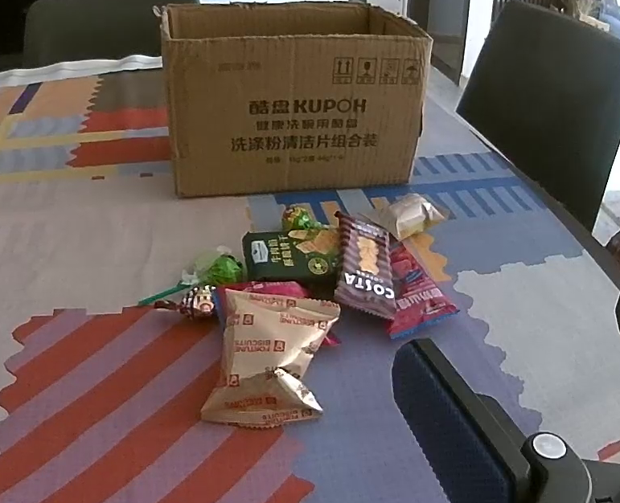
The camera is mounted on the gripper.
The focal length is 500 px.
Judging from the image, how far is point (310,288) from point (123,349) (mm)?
Around 134 mm.
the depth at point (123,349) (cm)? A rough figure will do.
Around 30 cm.
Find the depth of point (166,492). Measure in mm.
Around 232 mm.
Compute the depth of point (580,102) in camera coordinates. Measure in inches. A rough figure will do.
Around 31 in.
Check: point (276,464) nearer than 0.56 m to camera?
Yes.
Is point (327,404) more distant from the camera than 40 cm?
No.
